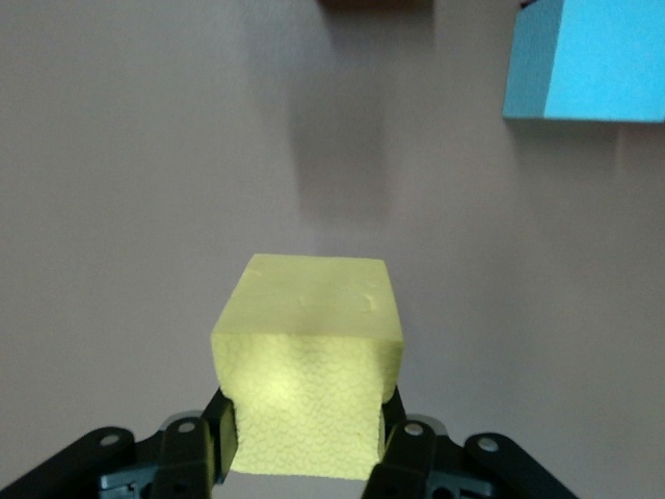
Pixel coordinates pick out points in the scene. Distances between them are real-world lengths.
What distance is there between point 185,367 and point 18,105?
216 mm

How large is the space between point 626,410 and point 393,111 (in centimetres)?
30.9

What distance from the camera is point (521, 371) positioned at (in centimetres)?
32.0

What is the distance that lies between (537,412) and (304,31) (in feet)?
1.11

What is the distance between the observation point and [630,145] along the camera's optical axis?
0.26m

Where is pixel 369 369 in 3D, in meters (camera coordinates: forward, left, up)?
(0.131, -0.011, -0.038)

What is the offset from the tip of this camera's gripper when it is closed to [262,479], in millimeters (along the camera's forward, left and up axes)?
(201, 57, -144)

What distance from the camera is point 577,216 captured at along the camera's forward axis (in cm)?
27.6

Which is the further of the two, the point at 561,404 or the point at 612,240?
the point at 561,404

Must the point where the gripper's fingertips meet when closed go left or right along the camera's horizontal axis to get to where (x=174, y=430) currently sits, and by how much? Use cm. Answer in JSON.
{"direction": "left", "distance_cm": 3.6}

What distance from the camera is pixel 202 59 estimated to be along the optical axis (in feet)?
0.81

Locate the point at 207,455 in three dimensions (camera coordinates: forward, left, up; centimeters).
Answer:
(9.8, 3.2, -5.0)

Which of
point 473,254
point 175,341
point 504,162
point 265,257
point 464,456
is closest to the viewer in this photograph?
point 464,456

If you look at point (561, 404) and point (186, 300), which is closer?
point (186, 300)

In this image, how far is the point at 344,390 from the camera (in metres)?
0.14

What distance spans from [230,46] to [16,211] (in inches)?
7.55

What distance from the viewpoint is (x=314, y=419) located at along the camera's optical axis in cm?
14.0

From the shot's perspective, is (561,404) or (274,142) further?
(561,404)

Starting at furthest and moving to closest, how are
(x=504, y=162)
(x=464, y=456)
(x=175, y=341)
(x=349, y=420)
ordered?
(x=175, y=341) → (x=504, y=162) → (x=349, y=420) → (x=464, y=456)

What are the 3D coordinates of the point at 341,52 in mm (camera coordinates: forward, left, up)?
(244, -3, 123)

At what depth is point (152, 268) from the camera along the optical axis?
295mm

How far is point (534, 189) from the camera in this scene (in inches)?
10.65

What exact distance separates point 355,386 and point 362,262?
6.3cm

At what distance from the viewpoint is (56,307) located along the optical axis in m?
0.31

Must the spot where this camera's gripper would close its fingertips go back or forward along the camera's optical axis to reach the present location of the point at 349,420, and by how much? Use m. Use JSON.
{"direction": "back", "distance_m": 0.025}

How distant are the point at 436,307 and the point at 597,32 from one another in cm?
18.9

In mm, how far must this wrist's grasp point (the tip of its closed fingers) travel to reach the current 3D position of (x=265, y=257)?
67
